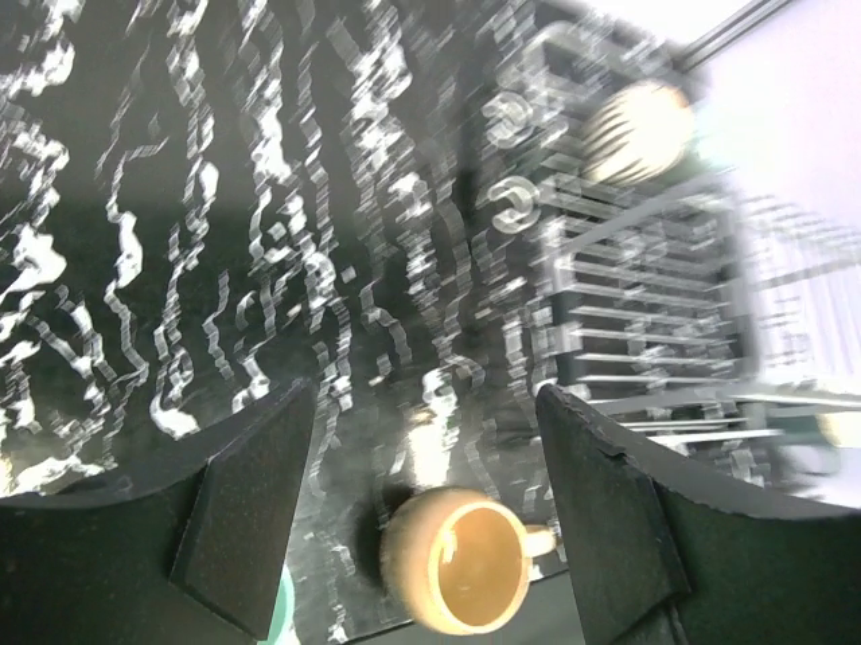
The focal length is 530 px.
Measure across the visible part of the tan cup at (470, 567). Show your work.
Real size ≈ 10.8 cm
Opposite edges: (390, 525), (524, 596)
Apparent size = √((524 - 390)² + (596 - 525)²) = 152 px
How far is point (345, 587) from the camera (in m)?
0.40
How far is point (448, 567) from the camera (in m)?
0.42
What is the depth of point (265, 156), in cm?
44.2
